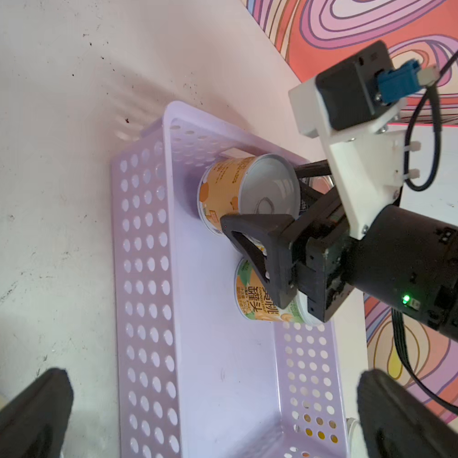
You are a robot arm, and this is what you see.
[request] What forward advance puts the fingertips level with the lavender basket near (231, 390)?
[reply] The forward distance from the fingertips along the gripper's axis to the lavender basket near (231, 390) is 5.9 in.
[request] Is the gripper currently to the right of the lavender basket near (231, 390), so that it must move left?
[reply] nope
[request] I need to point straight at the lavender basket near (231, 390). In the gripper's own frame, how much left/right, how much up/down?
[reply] The alignment correction needed for the lavender basket near (231, 390) in the end effector's frame is 0.8 in right and 8.7 in down.
